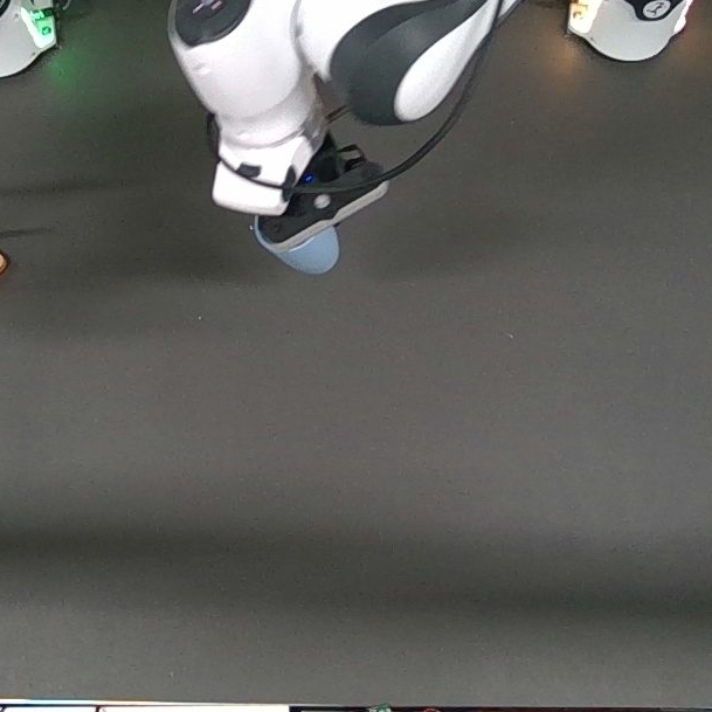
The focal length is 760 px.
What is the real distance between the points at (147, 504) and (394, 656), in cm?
36.8
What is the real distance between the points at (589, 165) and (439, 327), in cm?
35.5
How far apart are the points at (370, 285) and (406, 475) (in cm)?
27.3
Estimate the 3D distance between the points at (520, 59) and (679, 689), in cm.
92.0
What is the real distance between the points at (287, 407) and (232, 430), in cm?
8.2
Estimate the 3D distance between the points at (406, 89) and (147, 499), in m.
0.698
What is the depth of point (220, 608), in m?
0.970
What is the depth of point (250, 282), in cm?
112.5
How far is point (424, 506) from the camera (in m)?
1.001
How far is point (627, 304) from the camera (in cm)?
108.4
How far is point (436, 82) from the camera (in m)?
0.546
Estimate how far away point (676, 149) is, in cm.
116.8
